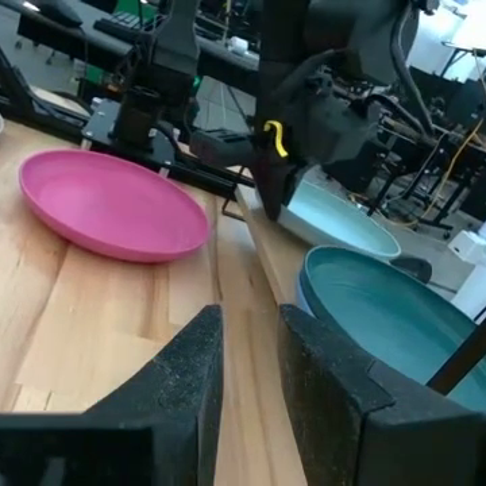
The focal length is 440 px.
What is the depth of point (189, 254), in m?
0.460
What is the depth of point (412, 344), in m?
0.388
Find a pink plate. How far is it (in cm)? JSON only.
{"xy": [118, 209], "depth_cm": 47.3}
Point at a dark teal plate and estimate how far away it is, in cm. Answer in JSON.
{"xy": [397, 317], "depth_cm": 41.0}
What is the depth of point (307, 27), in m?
0.337
